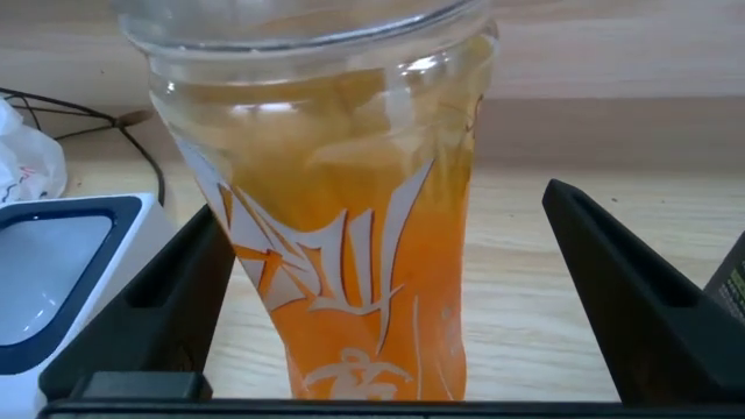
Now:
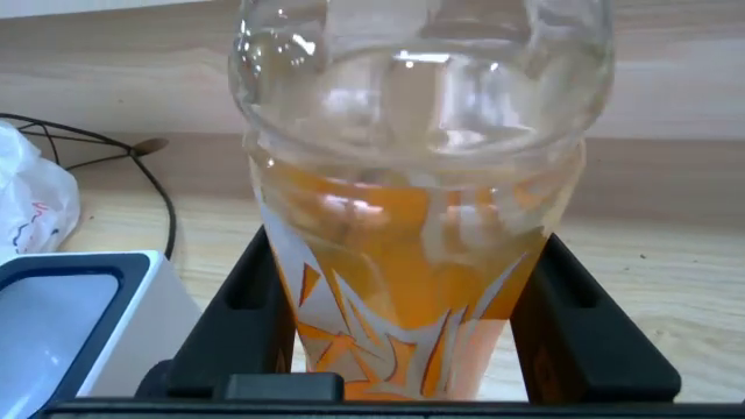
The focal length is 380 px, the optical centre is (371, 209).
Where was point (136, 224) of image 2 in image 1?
[125, 188]
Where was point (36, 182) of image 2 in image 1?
[21, 147]
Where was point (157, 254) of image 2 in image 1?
[149, 196]
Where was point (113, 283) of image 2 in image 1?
[107, 223]
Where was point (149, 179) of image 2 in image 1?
[137, 148]
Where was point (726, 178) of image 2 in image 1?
[696, 130]
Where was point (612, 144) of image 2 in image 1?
[590, 102]
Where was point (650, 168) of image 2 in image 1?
[625, 122]
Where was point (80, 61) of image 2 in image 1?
[59, 30]
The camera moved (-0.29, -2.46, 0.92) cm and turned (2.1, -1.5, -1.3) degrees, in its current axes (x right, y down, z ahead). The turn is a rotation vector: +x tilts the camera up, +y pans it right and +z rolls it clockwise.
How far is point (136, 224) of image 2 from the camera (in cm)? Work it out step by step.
Match in image 1: (125, 188)
Lens distortion: small
Without the rotation = (125, 188) rotated by (-2.1, 1.5, 1.3) degrees = (140, 197)
Shift in y = 197 - 224 = -27 px
Pixels from centre = 197 - 209 = -12 px
Depth = (focal length · move down - pixels from centre · move ahead) / shift = (380 · (-2.46) - (-12) · 0.92) / (-27) = (-934.8 - (-11.04)) / (-27) = -923.76 / (-27) = 34.2 cm
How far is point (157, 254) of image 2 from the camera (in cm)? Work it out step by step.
Match in image 1: (149, 196)
Lens distortion: small
Without the rotation = (149, 196) rotated by (-2.1, 1.5, 1.3) degrees = (163, 205)
Shift in y = 205 - 254 = -49 px
Pixels from centre = 205 - 209 = -4 px
Depth = (focal length · move down - pixels from centre · move ahead) / shift = (380 · (-2.46) - (-4) · 0.92) / (-49) = (-934.8 - (-3.68)) / (-49) = -931.12 / (-49) = 19.0 cm
